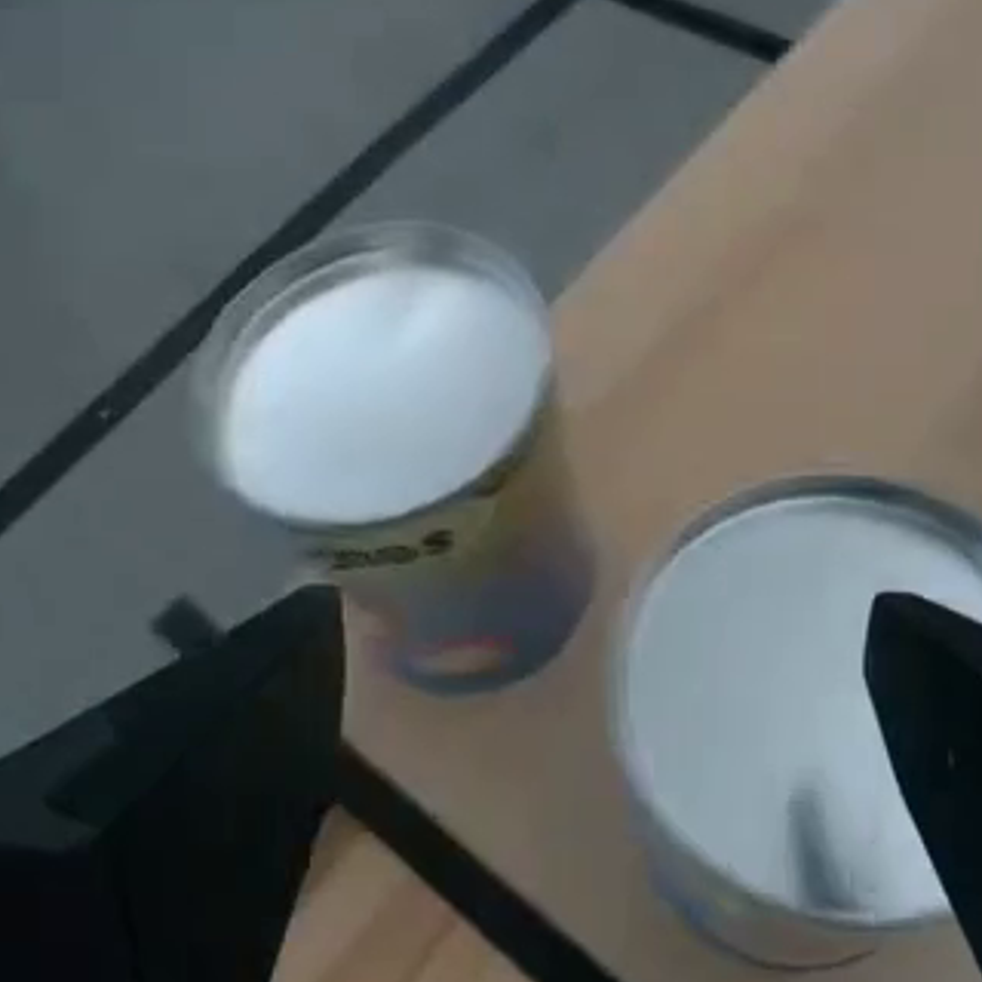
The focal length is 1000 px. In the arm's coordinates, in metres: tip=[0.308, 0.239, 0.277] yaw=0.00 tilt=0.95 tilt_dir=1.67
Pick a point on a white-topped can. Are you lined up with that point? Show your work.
White-topped can: pixel (385, 403)
Spot straight below the gripper: (649, 757)
Error right in the image ≈ -0.043 m
Error up in the image ≈ 0.066 m
Image right, in the arm's axes = (cos(yaw), sin(yaw)) = (cos(0.00), sin(0.00)) = (1.000, 0.000)
Image up, in the arm's axes = (-sin(yaw), cos(yaw)) = (0.000, 1.000)
Move = error right × image right + error up × image up = -0.043 × (1.000, 0.000) + 0.066 × (0.000, 1.000) = (-0.043, 0.066) m
Target = tip + move = (0.308, 0.239) + (-0.043, 0.066) = (0.265, 0.305) m
Distance to move = √((-0.043)² + 0.066²) = 0.079 m
Lined up (within 0.02 m)? 0.079 ≥ 0.02, so no
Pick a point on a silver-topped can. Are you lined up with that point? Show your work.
Silver-topped can: pixel (823, 695)
Spot straight below the gripper: (649, 757)
Error right in the image ≈ 0.026 m
Error up in the image ≈ 0.008 m
Image right, in the arm's axes = (cos(yaw), sin(yaw)) = (cos(0.00), sin(0.00)) = (1.000, 0.000)
Image up, in the arm's axes = (-sin(yaw), cos(yaw)) = (0.000, 1.000)
Move = error right × image right + error up × image up = 0.026 × (1.000, 0.000) + 0.008 × (0.000, 1.000) = (0.026, 0.008) m
Target = tip + move = (0.308, 0.239) + (0.026, 0.008) = (0.334, 0.247) m
Distance to move = √(0.026² + 0.008²) = 0.027 m
Lined up (within 0.02 m)? 0.027 ≥ 0.02, so no
